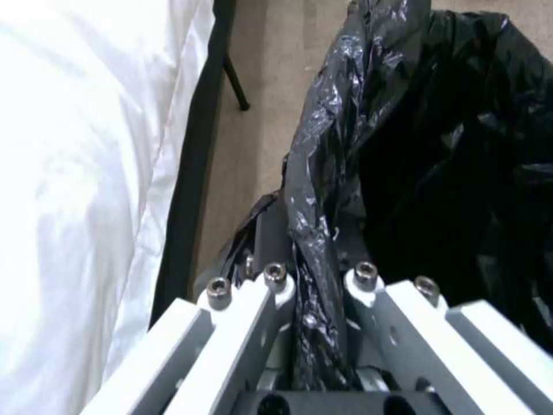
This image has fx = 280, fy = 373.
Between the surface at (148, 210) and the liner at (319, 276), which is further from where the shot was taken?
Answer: The surface at (148, 210)
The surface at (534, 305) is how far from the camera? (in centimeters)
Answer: 17.8 centimeters
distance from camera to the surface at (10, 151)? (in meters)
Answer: 0.192 meters
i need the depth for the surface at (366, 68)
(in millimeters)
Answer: 123 millimeters
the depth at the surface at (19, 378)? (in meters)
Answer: 0.184 meters
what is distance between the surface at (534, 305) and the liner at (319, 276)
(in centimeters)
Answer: 18.0 centimeters
